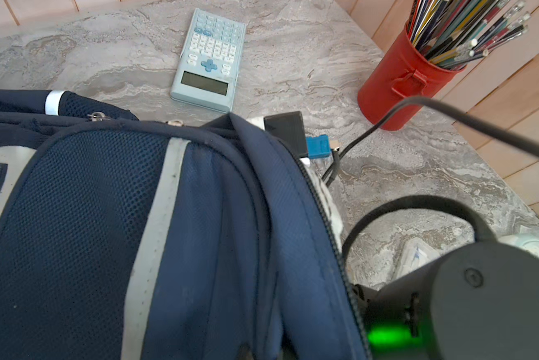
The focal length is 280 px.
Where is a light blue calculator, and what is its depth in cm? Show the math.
Pixel: (205, 80)
Edges: (182, 52), (238, 68)
Size in pixels = √((238 − 182)² + (68 − 52)²) = 58 px
True size ≈ 7.8 cm
Distance = focal length × true size / size in pixels = 280 × 7.8 / 58 = 37.7 cm
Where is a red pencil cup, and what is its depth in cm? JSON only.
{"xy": [405, 75], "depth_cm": 36.4}
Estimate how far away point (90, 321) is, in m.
0.140
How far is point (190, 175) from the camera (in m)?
0.132
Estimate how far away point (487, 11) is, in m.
0.312
